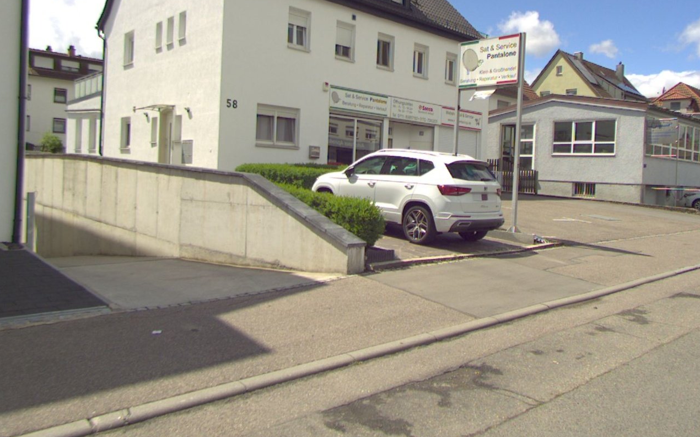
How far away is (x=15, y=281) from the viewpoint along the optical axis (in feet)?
21.0

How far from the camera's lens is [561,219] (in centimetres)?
1492

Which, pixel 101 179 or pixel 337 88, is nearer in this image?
pixel 101 179

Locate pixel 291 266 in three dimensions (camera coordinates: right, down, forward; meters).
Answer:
(-0.90, 0.69, 8.45)

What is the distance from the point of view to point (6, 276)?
6574 mm

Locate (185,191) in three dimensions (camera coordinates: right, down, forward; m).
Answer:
(-3.40, -0.53, 11.22)

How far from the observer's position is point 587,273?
8349 millimetres

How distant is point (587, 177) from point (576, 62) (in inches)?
966

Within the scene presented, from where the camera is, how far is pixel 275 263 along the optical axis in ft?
28.8

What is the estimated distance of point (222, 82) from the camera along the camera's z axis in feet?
54.2

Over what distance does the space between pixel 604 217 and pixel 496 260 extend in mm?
8917

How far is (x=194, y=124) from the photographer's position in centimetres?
1782

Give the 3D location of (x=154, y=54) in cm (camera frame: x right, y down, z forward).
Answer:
(-748, -599, 2036)

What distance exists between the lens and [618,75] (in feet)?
180

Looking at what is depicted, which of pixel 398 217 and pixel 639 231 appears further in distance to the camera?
pixel 639 231

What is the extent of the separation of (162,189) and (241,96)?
5.85m

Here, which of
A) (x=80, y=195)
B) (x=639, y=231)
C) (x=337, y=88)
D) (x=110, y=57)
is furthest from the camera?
(x=110, y=57)

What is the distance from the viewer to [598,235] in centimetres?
1259

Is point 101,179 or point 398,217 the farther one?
point 101,179

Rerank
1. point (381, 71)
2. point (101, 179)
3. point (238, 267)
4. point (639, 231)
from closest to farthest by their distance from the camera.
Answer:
point (238, 267), point (639, 231), point (101, 179), point (381, 71)

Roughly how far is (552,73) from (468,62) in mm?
41898

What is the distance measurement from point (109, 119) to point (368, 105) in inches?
472

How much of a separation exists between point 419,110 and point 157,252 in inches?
532
